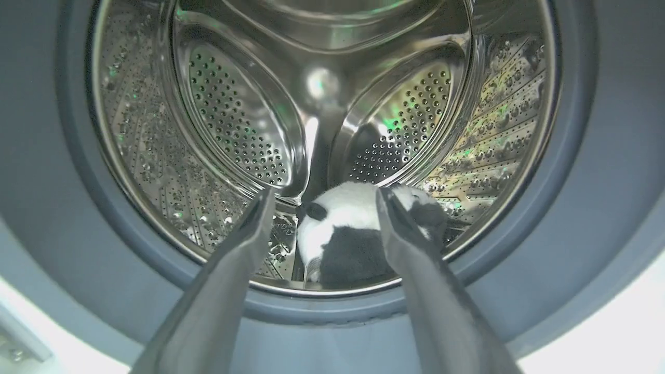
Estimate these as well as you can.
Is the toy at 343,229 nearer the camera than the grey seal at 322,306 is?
no

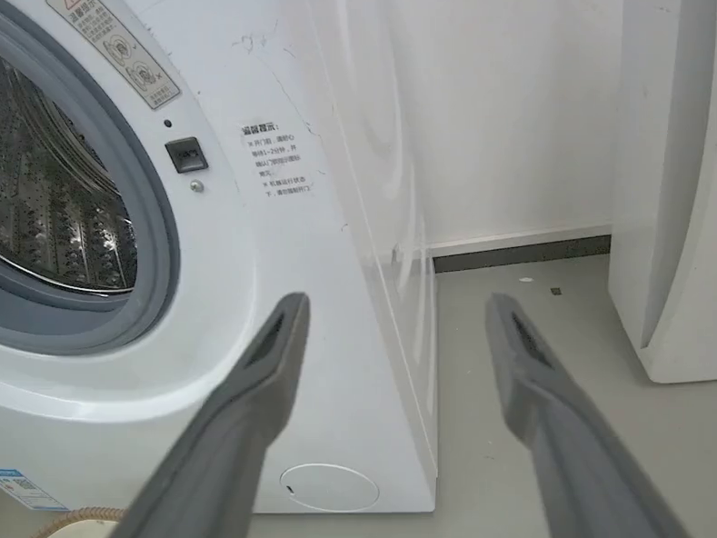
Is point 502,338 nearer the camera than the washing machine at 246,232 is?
yes

